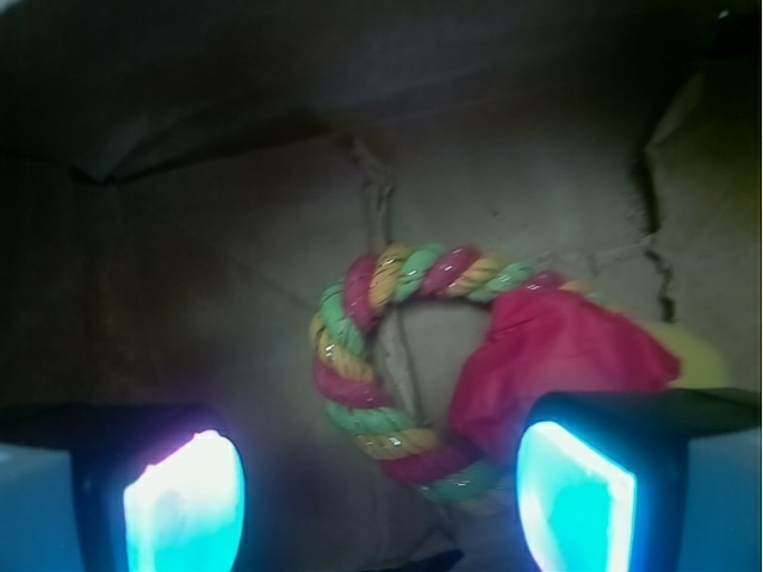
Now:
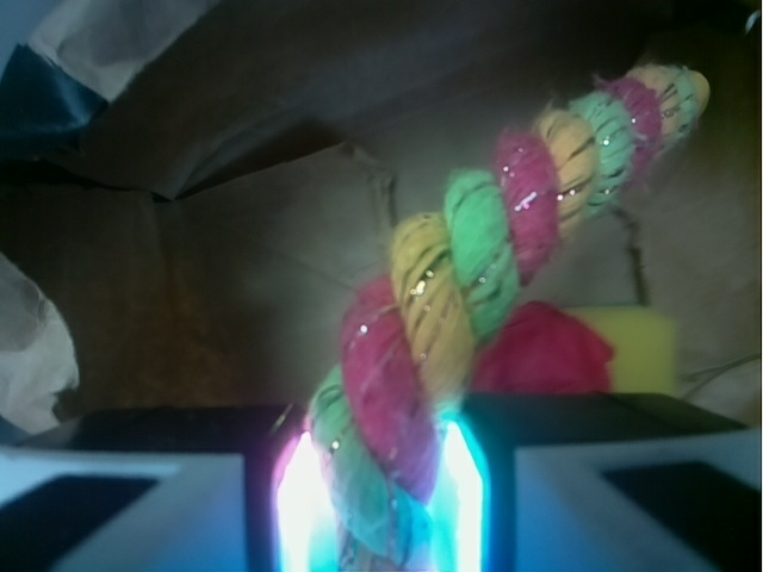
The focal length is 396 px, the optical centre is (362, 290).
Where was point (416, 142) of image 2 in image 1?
[424, 147]
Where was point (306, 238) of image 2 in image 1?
[278, 249]
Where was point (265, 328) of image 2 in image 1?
[211, 358]
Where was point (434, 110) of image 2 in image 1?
[448, 112]
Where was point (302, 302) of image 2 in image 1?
[263, 329]
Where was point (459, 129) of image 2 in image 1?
[476, 138]
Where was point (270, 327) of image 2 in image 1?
[218, 357]
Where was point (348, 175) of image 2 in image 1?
[338, 177]
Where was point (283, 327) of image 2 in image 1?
[235, 359]
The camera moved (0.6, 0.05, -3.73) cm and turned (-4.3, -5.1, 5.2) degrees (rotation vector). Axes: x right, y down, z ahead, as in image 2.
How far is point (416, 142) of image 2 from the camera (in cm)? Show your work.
Match in image 1: (424, 147)
Lens distortion: small
Without the rotation = (424, 147) rotated by (4.3, 5.1, -5.2) degrees = (448, 103)
Shift in y = 103 - 142 = -39 px
Pixels from centre = 103 - 290 = -187 px
Depth = (focal length · move down - pixels from centre · move ahead) / shift = (396 · 0.05 - (-187) · (-3.73)) / (-39) = (19.8 - 697.51) / (-39) = -677.71 / (-39) = 17.4 cm
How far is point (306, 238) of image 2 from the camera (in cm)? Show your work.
Match in image 1: (278, 249)
Lens distortion: small
Without the rotation = (278, 249) rotated by (4.3, 5.1, -5.2) degrees = (309, 226)
Shift in y = 226 - 238 = -12 px
Pixels from centre = 226 - 290 = -64 px
Depth = (focal length · move down - pixels from centre · move ahead) / shift = (396 · 0.05 - (-64) · (-3.73)) / (-12) = (19.8 - 238.72) / (-12) = -218.92 / (-12) = 18.2 cm
